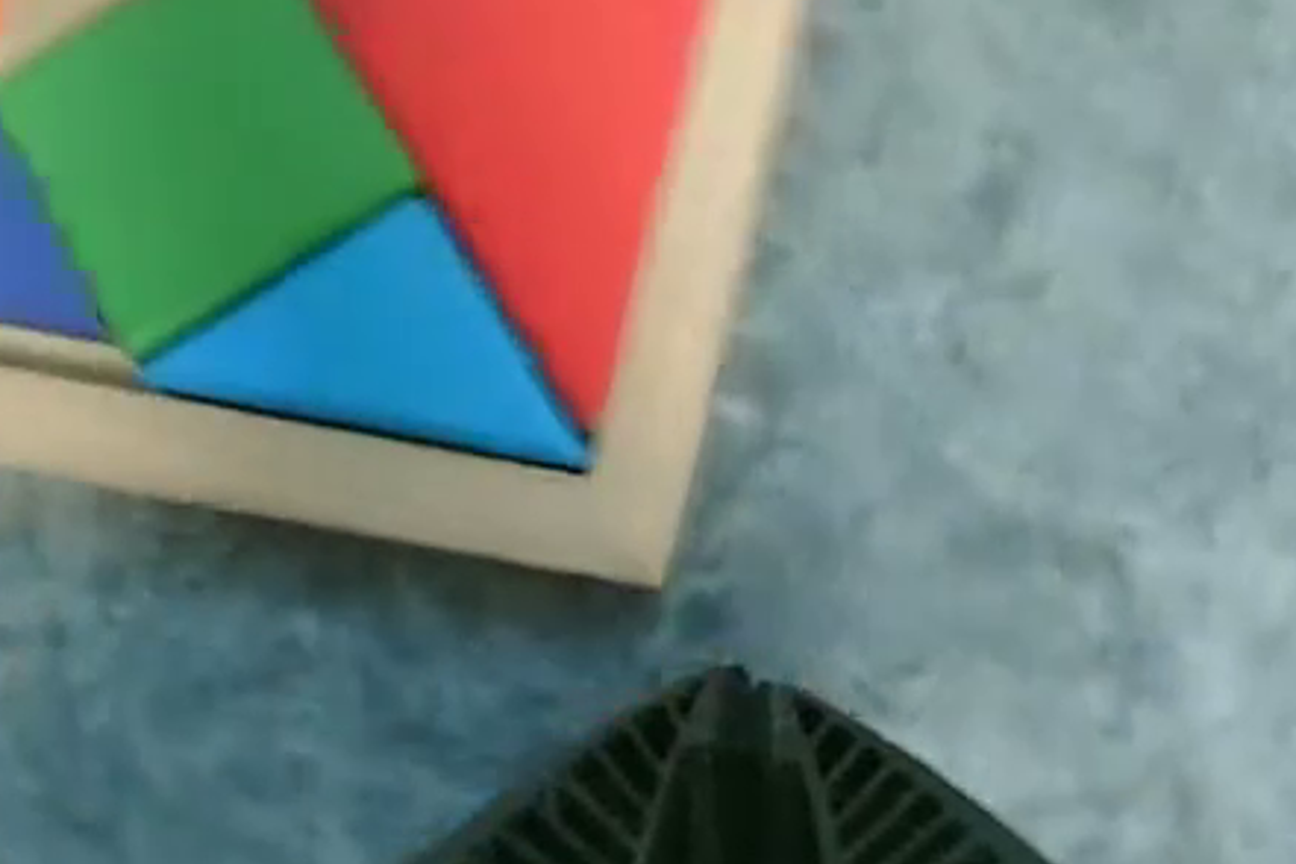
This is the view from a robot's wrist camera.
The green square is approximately 1.3 inches in width.
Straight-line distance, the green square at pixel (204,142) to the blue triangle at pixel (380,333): 1.1 inches.
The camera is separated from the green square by 5.5 inches.
